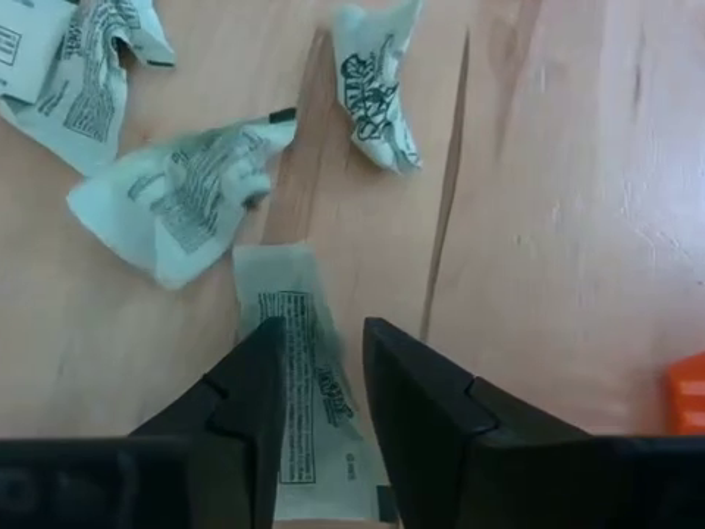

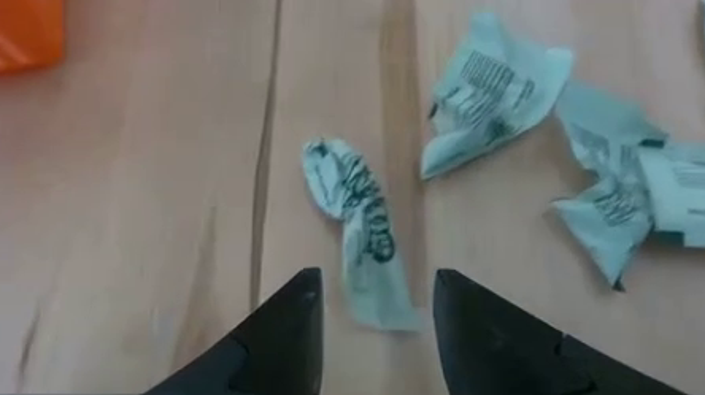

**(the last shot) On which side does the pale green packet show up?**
Right

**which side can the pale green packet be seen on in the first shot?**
Left

